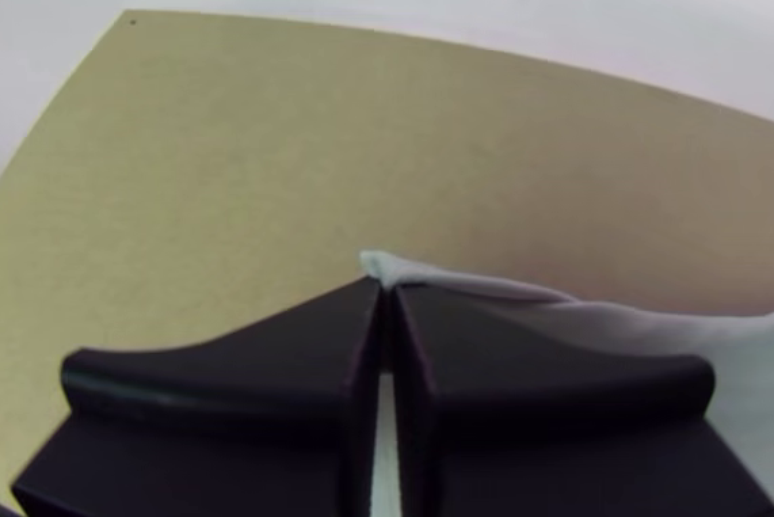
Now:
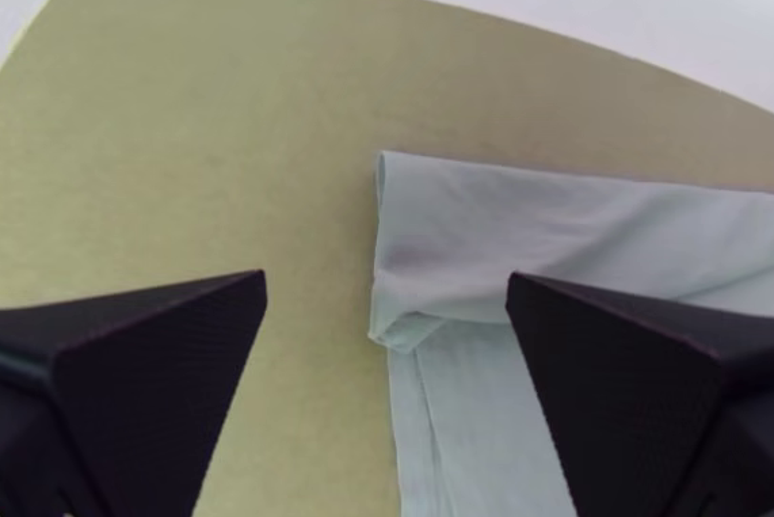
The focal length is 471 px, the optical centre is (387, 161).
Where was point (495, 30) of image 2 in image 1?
[494, 62]
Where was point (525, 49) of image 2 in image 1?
[522, 77]
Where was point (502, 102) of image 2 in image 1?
[500, 119]
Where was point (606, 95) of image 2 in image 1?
[600, 112]
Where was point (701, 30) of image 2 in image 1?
[690, 48]
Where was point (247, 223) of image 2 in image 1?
[273, 212]
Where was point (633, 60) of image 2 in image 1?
[627, 82]
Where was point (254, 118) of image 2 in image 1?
[281, 133]
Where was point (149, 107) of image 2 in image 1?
[191, 125]
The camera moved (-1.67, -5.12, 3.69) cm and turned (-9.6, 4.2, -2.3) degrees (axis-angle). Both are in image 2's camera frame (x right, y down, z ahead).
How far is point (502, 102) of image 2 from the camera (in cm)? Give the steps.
Same point in image 1: (500, 119)
Lens distortion: small
Corrected for the turn = (500, 119) rotated by (9.6, -4.2, 2.3) degrees = (470, 43)
Parallax in y = 43 - 102 = -59 px
Pixels from centre = 43 - 161 = -118 px
Depth = (focal length × move down - pixels from centre × move ahead) / parallax = (471 × (-5.12) - (-118) × 3.69) / (-59) = (-2411.52 - (-435.42)) / (-59) = -1976.1 / (-59) = 33.5 cm
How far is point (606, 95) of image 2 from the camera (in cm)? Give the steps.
Same point in image 1: (600, 112)
Lens distortion: too large to triangulate
Estimated depth ≈ 37.7 cm
